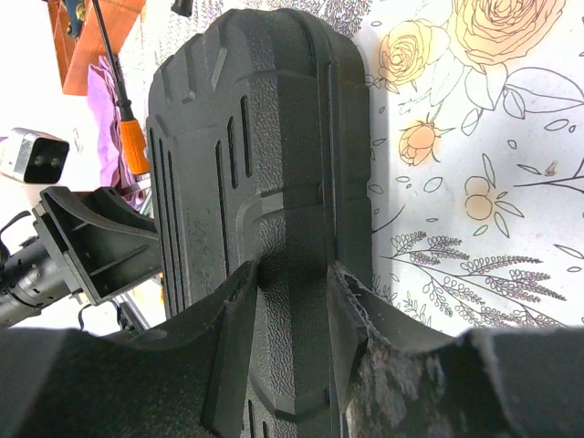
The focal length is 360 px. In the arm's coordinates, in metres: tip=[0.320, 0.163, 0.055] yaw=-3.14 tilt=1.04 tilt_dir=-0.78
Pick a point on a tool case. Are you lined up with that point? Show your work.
Tool case: pixel (258, 123)
Going straight down, the gripper lands at: (293, 267)
Offset right in the picture ~ -0.008 m
Offset up in the picture ~ 0.058 m
Picture right, in the arm's axes = (cos(yaw), sin(yaw)) = (cos(-3.14), sin(-3.14)) = (-1.000, -0.002)
Picture up, in the arm's axes = (-sin(yaw), cos(yaw)) = (0.002, -1.000)
Move = offset right * picture right + offset up * picture up = -0.008 * (-1.000, -0.002) + 0.058 * (0.002, -1.000) = (0.008, -0.058) m
New position = tip + move = (0.320, 0.163) + (0.008, -0.058) = (0.328, 0.105) m
Length of the move = sqrt(0.008**2 + (-0.058)**2) = 0.059 m
Lined up (within 0.02 m)? 0.059 >= 0.02, so no
